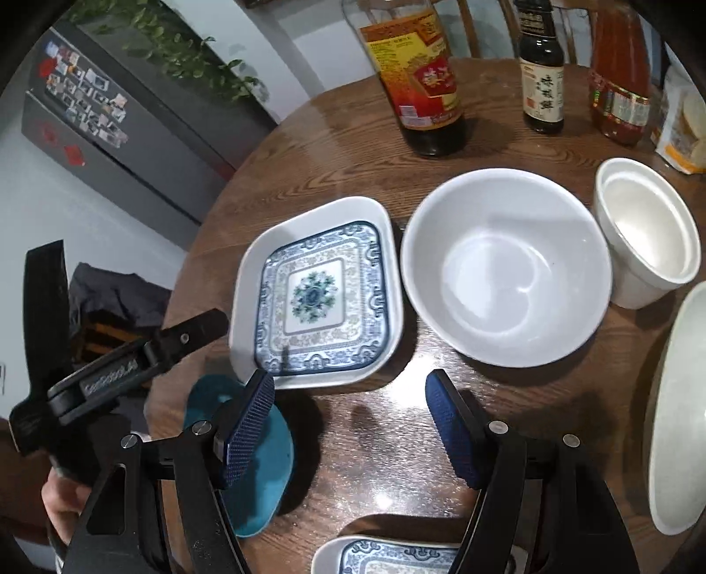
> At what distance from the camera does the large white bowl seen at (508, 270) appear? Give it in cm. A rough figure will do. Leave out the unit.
15
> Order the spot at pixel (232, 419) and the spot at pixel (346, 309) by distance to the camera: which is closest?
spot at pixel (232, 419)
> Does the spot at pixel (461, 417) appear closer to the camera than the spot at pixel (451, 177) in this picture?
yes
